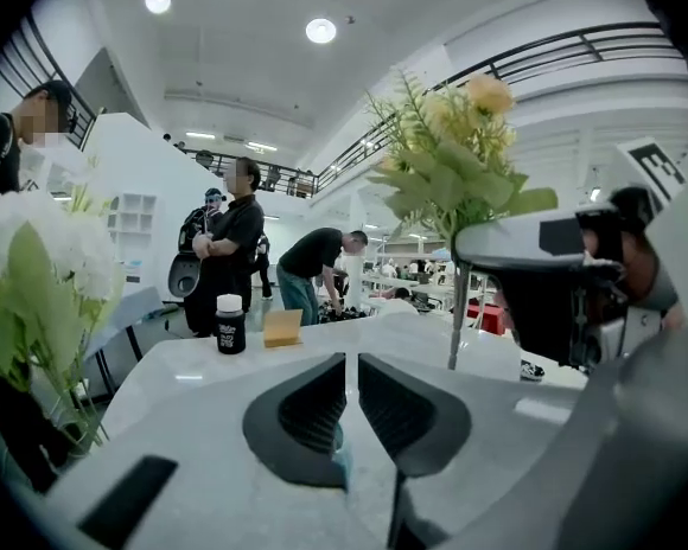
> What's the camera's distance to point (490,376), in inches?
14.3 in
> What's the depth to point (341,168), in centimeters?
422.9 cm
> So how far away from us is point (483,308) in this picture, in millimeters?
1902 mm
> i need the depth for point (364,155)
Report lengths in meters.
3.386 m
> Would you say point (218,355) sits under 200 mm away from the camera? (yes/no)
no
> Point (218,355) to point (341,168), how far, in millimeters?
4851 mm
